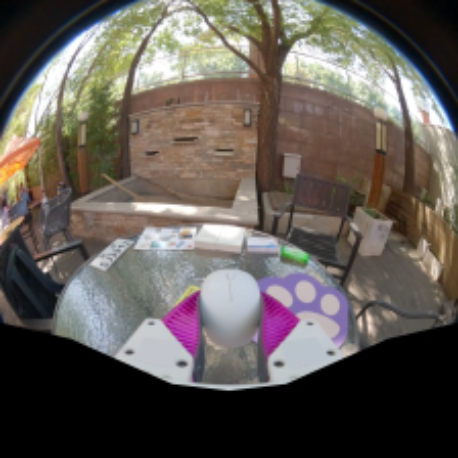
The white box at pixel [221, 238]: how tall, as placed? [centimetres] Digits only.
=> 3.1
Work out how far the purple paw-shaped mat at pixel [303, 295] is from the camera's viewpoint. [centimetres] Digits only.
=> 39.6
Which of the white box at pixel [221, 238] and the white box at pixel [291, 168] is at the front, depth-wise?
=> white box at pixel [221, 238]
